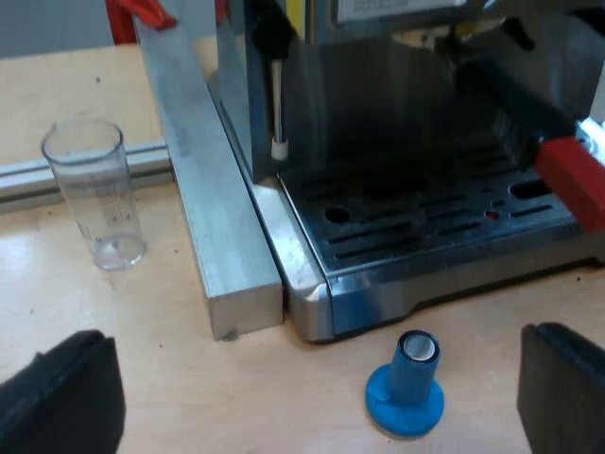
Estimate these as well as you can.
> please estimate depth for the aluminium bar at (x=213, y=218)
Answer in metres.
0.428m.
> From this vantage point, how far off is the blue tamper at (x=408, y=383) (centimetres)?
About 34.0cm from the camera.
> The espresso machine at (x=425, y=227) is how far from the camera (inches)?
Estimated at 16.5in.
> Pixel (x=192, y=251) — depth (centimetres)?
Close to 43.8cm.
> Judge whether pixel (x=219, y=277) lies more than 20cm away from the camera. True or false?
true
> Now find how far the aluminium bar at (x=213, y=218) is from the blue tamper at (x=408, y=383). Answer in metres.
My estimate is 0.188m.
